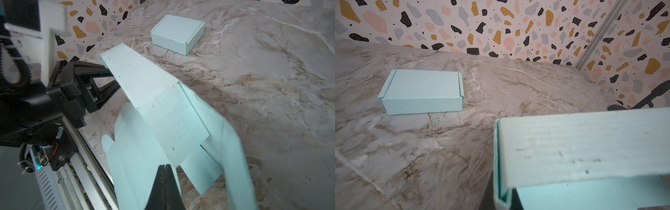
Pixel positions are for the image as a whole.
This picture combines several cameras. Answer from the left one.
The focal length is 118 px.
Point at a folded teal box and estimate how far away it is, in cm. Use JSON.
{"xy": [178, 34], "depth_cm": 37.4}
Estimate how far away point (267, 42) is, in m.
0.33
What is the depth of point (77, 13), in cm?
50.3
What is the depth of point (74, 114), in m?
0.16
